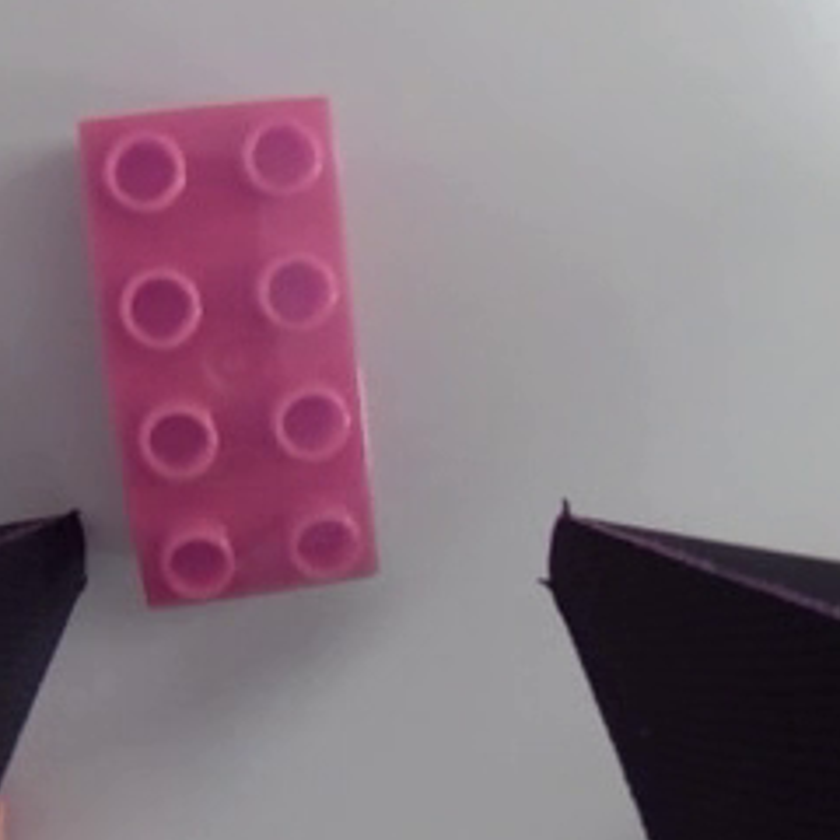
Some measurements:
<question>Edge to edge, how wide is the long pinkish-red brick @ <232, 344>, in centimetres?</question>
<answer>about 3.0 centimetres</answer>
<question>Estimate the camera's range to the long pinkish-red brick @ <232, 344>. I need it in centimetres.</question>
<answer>about 9.4 centimetres</answer>
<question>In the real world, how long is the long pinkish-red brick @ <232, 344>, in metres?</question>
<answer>about 0.060 metres</answer>
